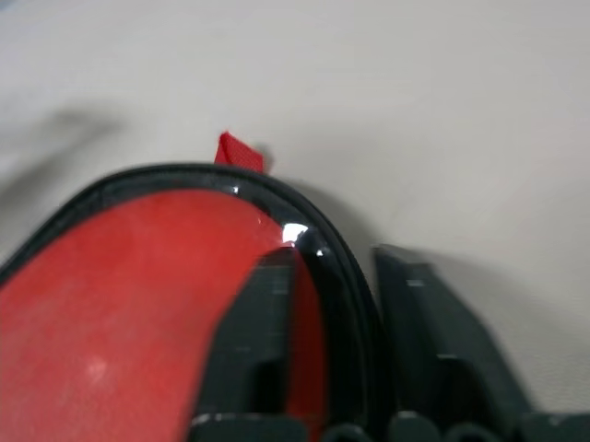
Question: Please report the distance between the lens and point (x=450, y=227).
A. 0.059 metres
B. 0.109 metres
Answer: B

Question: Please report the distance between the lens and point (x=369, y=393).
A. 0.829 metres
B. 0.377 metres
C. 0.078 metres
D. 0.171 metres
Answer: C

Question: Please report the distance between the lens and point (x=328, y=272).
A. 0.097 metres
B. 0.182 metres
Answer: A

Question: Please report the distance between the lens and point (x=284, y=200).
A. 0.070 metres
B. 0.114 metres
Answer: B

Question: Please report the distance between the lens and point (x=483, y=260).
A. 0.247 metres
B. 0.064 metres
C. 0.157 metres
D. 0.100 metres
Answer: D

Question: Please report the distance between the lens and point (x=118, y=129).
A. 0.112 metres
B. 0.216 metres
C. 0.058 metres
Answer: B

